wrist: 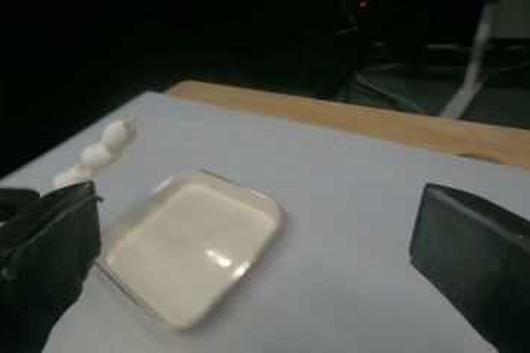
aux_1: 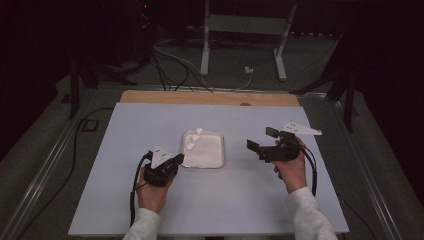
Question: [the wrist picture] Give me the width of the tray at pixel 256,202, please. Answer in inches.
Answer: 5.8 inches

